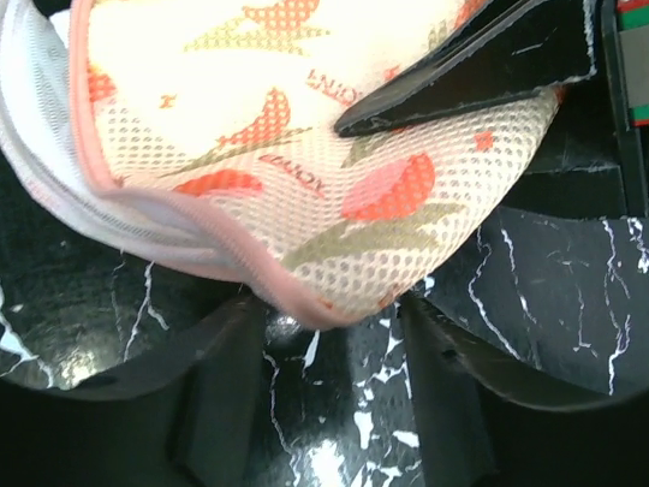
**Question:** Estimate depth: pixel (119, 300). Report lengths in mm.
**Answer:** Somewhere near 174 mm.

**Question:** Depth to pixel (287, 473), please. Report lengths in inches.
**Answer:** About 6.9 in.

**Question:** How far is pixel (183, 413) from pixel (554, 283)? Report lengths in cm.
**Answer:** approx 19.9 cm

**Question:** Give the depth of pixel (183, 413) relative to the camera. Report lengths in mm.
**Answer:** Looks like 65 mm.

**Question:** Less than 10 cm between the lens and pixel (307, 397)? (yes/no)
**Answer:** no

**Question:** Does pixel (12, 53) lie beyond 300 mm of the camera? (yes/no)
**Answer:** no

